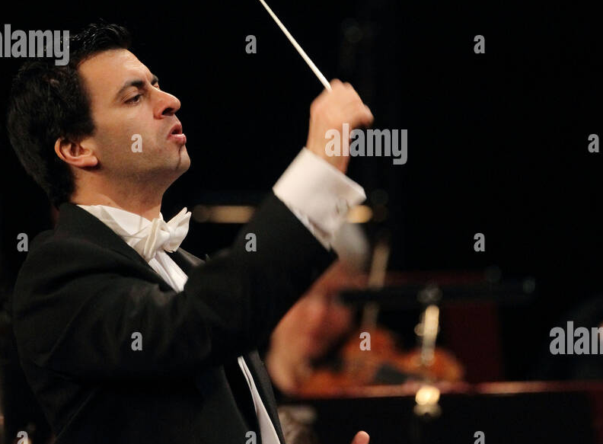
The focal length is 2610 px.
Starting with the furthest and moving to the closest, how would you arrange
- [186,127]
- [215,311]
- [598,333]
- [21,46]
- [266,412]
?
1. [598,333]
2. [186,127]
3. [21,46]
4. [266,412]
5. [215,311]

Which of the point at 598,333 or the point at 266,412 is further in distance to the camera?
the point at 598,333

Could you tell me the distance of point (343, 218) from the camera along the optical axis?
3.59 m

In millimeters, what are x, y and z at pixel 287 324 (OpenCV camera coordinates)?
(-53, 383, 9816)

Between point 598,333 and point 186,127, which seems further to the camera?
point 598,333

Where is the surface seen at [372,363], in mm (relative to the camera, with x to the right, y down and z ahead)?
(275, 548, 10100)

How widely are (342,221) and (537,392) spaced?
122 inches

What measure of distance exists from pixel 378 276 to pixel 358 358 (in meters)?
0.44

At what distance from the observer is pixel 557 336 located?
1061 centimetres

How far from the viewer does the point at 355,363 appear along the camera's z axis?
1017 cm

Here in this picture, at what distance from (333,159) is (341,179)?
0.16 ft

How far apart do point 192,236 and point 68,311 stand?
5.82 m

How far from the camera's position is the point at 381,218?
1043cm

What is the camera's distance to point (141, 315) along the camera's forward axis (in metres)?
3.51

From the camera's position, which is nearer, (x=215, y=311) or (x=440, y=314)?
(x=215, y=311)

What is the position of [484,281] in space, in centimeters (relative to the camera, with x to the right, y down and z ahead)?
(57, 19, 816)

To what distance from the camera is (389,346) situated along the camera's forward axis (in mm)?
10754

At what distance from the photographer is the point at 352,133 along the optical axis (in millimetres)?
3742

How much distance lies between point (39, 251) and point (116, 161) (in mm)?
247

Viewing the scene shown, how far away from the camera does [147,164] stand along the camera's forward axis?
12.9 feet

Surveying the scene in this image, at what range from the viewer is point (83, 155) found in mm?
4020

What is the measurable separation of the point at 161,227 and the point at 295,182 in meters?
0.54

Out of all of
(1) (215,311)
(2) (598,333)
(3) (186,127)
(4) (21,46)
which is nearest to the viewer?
(1) (215,311)
